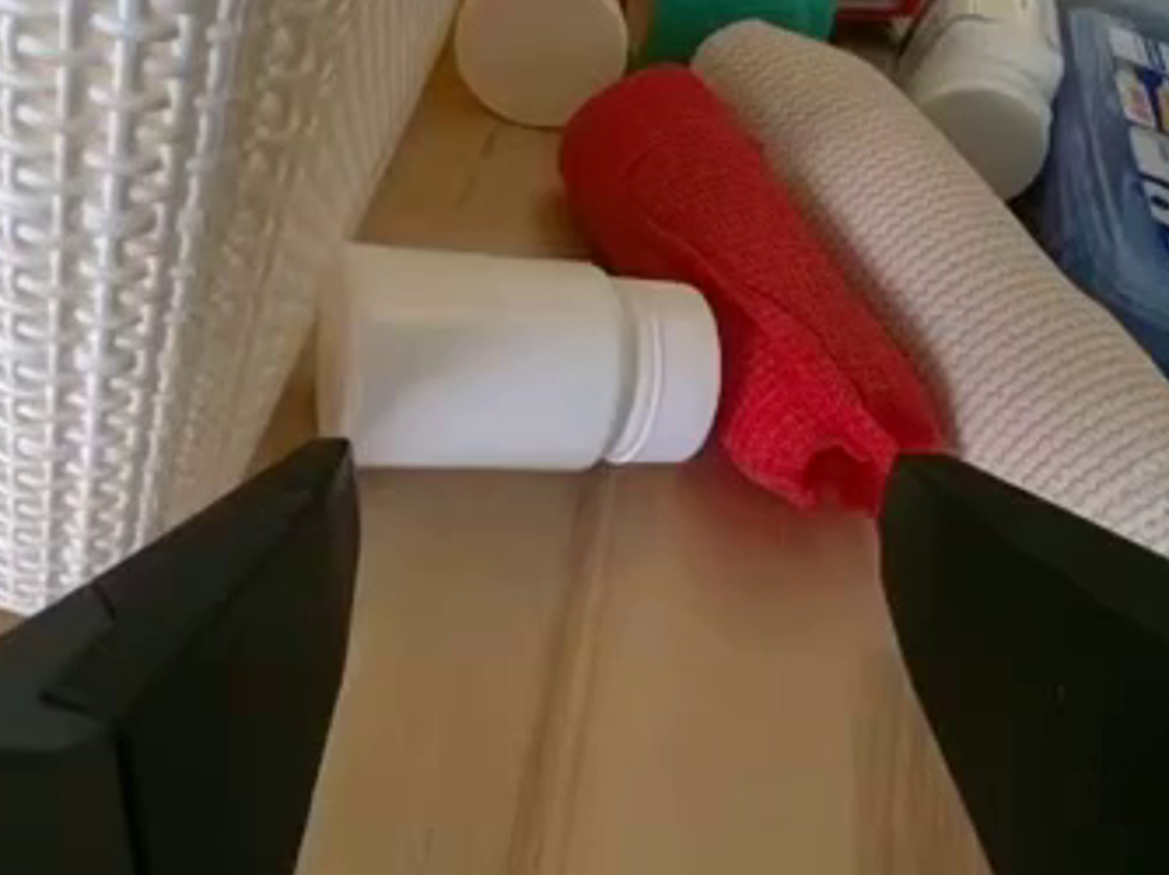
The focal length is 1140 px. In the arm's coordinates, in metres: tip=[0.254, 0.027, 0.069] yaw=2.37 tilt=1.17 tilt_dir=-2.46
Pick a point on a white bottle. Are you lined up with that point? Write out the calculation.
White bottle: pixel (502, 362)
Where the gripper would land if lowered vertically: (454, 801)
Offset right in the image: about 0.001 m
Offset up in the image: about 0.069 m
Image right, in the arm's axes = (cos(yaw), sin(yaw)) = (cos(2.37), sin(2.37)) = (-0.717, 0.697)
Image up, in the arm's axes = (-sin(yaw), cos(yaw)) = (-0.697, -0.717)
Move = offset right * image right + offset up * image up = 0.001 * (-0.717, 0.697) + 0.069 * (-0.697, -0.717) = (-0.049, -0.049) m
Target = tip + move = (0.254, 0.027) + (-0.049, -0.049) = (0.205, -0.022) m
Distance to move = sqrt((-0.049)^2 + (-0.049)^2) = 0.069 m
Lined up (within 0.02 m)? 0.069 >= 0.02, so no
